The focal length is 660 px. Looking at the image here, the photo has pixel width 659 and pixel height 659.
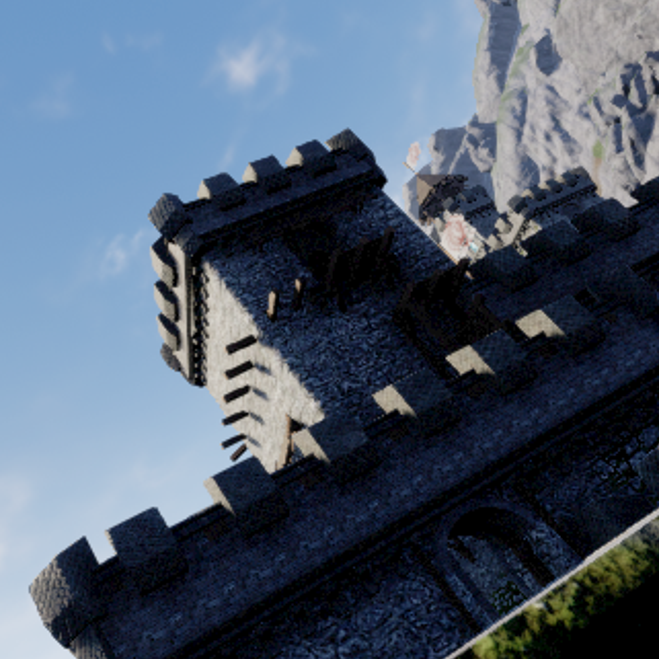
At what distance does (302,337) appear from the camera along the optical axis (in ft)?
89.4

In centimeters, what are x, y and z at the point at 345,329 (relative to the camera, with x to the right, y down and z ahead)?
(57, 7, 2790)

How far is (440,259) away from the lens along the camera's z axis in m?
31.4

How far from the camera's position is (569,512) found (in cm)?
1884

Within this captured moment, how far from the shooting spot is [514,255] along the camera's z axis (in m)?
27.9

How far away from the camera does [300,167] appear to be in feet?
109

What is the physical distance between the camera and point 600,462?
20.1 metres

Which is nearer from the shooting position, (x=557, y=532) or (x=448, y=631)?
(x=448, y=631)

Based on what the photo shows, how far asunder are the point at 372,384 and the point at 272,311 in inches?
198

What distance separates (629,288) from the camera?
936 inches

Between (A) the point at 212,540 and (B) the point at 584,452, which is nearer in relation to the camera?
(A) the point at 212,540

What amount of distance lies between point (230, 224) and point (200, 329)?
571 centimetres

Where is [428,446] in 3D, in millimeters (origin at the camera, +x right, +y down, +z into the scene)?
(2742, 3359, 18900)

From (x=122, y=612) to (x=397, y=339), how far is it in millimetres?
16723

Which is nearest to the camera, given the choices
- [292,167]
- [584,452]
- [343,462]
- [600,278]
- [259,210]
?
[343,462]

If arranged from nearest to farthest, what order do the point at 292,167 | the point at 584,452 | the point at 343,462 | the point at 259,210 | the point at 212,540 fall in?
1. the point at 212,540
2. the point at 343,462
3. the point at 584,452
4. the point at 259,210
5. the point at 292,167

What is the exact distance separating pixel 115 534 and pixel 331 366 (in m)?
13.1

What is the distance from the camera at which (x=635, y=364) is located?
22.1 meters

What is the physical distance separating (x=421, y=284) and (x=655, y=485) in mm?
13866

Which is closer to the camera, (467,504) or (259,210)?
(467,504)

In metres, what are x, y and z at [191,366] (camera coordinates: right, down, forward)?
(-7.64, 2.02, 35.73)

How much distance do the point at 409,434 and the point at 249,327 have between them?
1097 centimetres

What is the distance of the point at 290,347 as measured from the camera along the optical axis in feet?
88.0
